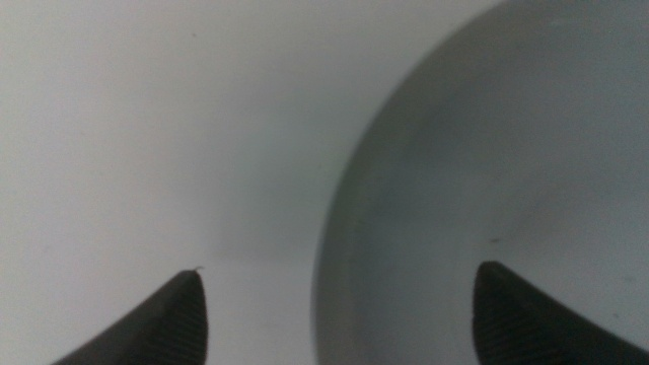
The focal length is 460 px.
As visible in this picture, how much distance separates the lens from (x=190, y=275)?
0.112m

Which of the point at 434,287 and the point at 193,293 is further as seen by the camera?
the point at 434,287

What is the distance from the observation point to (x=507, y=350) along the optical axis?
3.92 inches

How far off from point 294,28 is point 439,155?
6.0 centimetres

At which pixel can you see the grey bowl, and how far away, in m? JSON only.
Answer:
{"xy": [487, 152], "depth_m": 0.143}

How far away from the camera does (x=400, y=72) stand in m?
0.143

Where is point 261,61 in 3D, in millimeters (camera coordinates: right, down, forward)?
(-21, -39, 144)

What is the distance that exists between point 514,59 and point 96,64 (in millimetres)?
128

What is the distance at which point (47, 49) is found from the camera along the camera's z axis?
14.2cm

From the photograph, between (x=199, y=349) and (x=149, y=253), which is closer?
(x=199, y=349)

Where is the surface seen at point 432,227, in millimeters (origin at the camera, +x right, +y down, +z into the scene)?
(32, 13, 143)

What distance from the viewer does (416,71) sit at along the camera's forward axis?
0.465ft

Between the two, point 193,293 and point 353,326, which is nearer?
point 193,293

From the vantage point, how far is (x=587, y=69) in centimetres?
14.4

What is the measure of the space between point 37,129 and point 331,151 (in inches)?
3.59

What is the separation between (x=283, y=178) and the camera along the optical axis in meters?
0.144

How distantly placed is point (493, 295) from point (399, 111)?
6.3cm

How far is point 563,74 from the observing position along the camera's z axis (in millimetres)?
143
